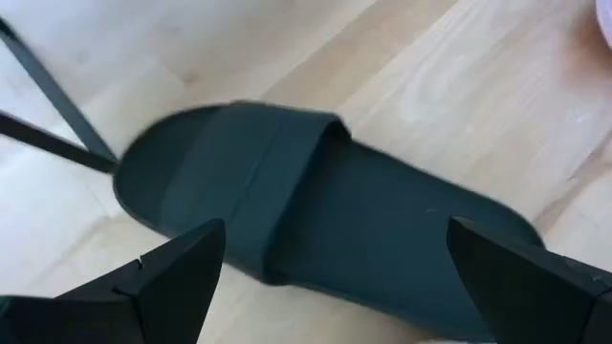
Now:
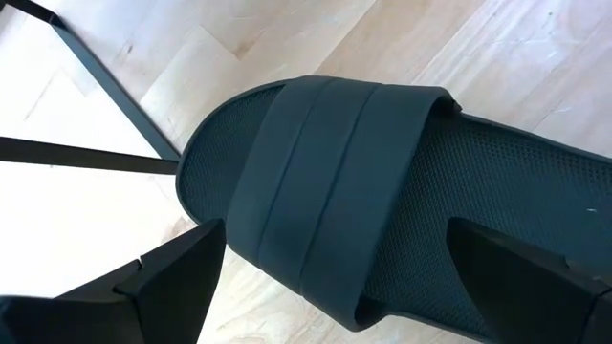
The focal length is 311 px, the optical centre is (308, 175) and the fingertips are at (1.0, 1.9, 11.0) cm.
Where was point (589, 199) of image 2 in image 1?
[429, 203]
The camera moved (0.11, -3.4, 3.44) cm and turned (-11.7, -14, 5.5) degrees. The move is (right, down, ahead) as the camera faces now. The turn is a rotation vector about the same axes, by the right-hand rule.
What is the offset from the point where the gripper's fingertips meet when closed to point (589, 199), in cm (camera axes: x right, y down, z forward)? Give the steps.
Match in image 1: (429, 203)
Lens distortion: small
Corrected for the turn = (429, 203) rotated by (11.7, 14, -5.5) degrees = (529, 121)
Parallax in y = 121 - 199 = -78 px
Pixels from centre = 121 - 175 = -54 px
Depth = (focal length * move down - pixels from centre * move ahead) / parallax = (311 * (-3.4) - (-54) * 3.44) / (-78) = (-1057.4 - (-185.76)) / (-78) = -871.64 / (-78) = 11.2 cm
Right of the camera ~ 10.3 cm
Down from the camera ~ 0.9 cm
Offset = (right, down, depth) - fingertips = (10.3, 0.9, 11.2) - (1.0, 1.9, 11.0) = (9.3, -1.0, 0.2) cm
Is that point where the fingertips would close? no
